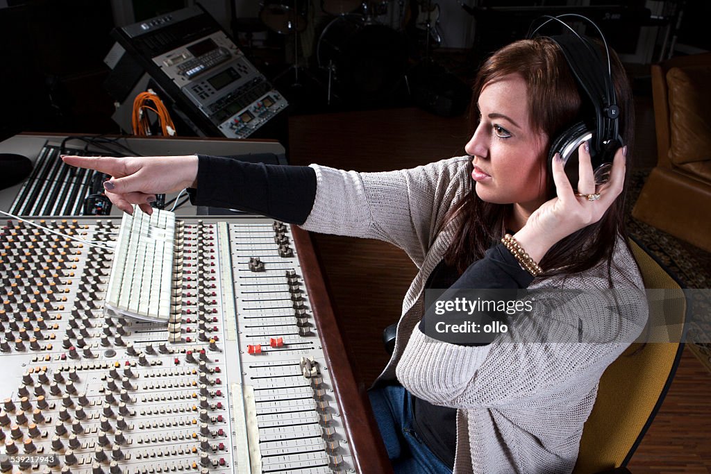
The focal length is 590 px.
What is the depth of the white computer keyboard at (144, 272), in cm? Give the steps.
Edge pixels: (156, 208), (144, 321)
Physical span ≈ 22.7 cm
Span in the image = sqrt((156 - 144)^2 + (321 - 208)^2) = 114 px
Depth = focal length * physical span / span in the image = 590 * 22.7 / 114 = 117.5 cm
